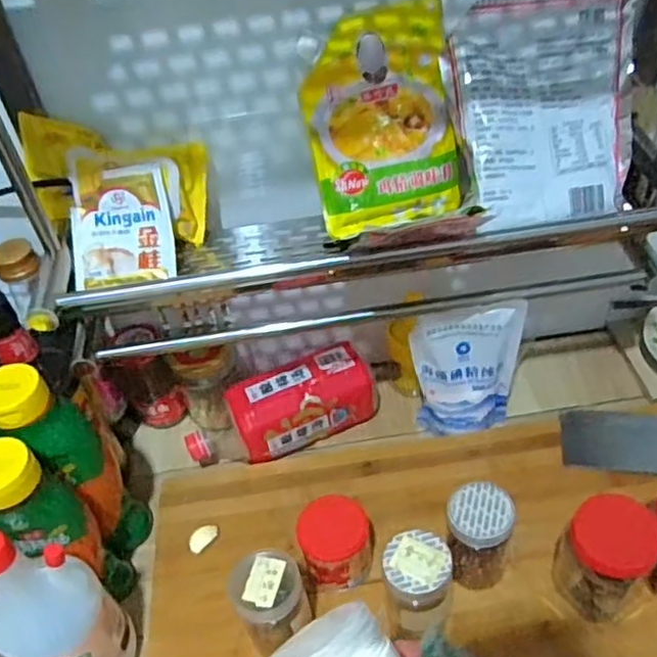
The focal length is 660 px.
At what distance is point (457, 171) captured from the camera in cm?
64.0

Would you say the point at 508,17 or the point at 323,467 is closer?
the point at 508,17

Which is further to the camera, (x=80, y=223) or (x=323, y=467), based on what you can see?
(x=323, y=467)

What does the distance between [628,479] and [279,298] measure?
0.43 meters

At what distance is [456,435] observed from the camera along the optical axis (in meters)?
0.76

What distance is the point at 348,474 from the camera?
726 mm

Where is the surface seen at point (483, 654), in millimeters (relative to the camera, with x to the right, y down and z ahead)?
(141, 297, 576)

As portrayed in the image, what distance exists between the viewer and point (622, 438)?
28.44 inches

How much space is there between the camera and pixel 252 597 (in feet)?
1.72

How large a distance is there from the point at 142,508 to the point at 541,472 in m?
0.44

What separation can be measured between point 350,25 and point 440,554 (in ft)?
1.47

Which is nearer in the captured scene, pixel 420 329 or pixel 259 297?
pixel 420 329

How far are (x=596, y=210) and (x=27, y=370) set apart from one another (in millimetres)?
517

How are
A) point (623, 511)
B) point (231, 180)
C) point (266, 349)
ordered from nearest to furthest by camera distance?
1. point (623, 511)
2. point (231, 180)
3. point (266, 349)

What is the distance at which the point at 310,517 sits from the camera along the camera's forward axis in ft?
1.97

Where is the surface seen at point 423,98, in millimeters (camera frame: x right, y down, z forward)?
(86, -203, 605)

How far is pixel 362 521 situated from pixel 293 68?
0.41 meters

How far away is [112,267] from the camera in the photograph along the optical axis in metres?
0.61

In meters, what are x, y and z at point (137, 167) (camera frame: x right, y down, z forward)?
(-0.167, -0.140, 0.606)

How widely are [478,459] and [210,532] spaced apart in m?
0.30

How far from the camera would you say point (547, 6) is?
595mm

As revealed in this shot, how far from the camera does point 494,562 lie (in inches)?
23.07

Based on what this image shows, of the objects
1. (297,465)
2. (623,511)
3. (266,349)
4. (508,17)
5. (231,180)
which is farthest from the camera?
(266,349)
